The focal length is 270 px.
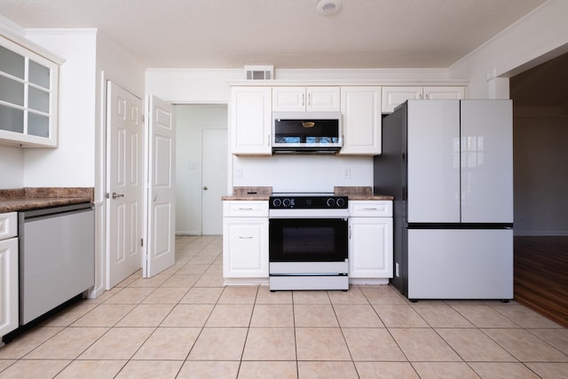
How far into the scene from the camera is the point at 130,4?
7.04 feet

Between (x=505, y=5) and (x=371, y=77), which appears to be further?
(x=371, y=77)

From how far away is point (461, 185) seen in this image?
2.30 m

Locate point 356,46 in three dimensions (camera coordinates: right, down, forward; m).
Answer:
(0.76, -1.49, 2.78)

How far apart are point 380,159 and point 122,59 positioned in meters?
3.02

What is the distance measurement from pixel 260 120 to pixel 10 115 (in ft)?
6.68

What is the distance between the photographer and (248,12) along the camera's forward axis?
7.33ft

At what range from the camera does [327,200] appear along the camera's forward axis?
258 cm

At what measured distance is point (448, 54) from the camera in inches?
117

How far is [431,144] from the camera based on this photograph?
7.61 ft

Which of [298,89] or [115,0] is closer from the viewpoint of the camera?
[115,0]

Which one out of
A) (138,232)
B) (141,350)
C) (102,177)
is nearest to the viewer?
(141,350)

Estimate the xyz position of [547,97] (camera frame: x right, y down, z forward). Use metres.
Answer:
(4.62, -1.62, 4.66)

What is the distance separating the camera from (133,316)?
208cm

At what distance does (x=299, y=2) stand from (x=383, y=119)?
4.69ft

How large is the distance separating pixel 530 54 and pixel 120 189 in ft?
13.0

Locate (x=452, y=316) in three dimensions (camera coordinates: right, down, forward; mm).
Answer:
(1328, 1002, 2098)

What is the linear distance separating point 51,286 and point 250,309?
1.47m

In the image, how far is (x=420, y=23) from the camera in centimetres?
238

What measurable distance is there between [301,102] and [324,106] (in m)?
0.25

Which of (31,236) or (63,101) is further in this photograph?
(63,101)

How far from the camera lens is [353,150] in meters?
2.94

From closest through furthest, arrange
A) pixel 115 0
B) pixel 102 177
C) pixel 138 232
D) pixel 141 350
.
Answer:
1. pixel 141 350
2. pixel 115 0
3. pixel 102 177
4. pixel 138 232
